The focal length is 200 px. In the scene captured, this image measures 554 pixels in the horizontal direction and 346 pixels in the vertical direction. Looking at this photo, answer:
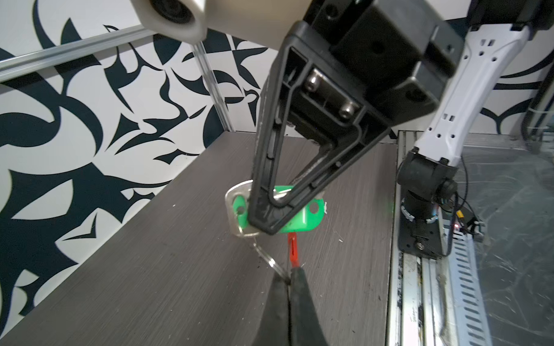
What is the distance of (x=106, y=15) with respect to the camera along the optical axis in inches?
22.04

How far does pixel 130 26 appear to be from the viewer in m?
0.610

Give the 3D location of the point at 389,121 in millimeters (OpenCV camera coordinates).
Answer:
(58, -25, 101)

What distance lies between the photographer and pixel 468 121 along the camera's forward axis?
0.305 meters

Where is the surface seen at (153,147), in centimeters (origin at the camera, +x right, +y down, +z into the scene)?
(-42.2, -8.4, 71.8)

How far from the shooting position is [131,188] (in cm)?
67.6

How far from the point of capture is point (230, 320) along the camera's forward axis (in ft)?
1.253

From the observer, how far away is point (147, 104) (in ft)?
2.252

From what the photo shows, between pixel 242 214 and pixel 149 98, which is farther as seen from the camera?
pixel 149 98

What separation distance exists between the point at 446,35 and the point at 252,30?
0.093 m

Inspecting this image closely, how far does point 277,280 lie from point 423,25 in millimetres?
110

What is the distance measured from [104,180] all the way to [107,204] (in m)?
0.069

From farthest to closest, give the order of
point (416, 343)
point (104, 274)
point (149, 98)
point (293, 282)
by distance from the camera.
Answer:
1. point (149, 98)
2. point (104, 274)
3. point (416, 343)
4. point (293, 282)

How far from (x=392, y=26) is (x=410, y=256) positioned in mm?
422

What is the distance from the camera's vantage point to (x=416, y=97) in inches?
3.25

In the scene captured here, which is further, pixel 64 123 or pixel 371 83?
pixel 64 123

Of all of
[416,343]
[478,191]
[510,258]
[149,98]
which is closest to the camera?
[416,343]

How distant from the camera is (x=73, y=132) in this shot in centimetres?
54.5

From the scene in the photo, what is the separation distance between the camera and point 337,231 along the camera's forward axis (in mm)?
454

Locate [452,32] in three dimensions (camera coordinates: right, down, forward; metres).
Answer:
(0.073, -0.054, 0.078)

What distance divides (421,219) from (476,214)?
11.4cm

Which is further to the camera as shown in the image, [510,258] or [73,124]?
[73,124]

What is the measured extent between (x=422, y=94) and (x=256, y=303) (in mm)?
415
